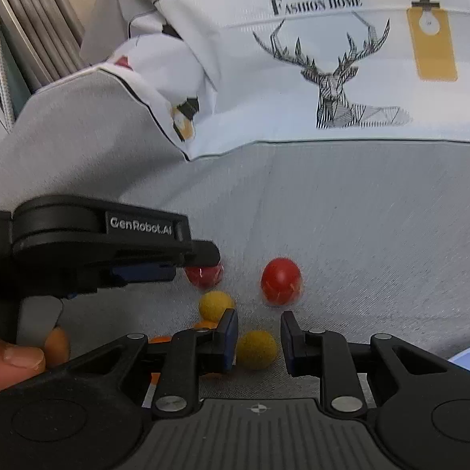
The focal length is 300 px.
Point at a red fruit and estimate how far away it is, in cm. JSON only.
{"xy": [281, 281], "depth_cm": 20.1}
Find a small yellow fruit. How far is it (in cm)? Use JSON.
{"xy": [257, 349], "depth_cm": 18.2}
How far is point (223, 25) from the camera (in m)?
0.34
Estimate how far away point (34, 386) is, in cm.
5.0
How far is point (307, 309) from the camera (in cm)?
20.8
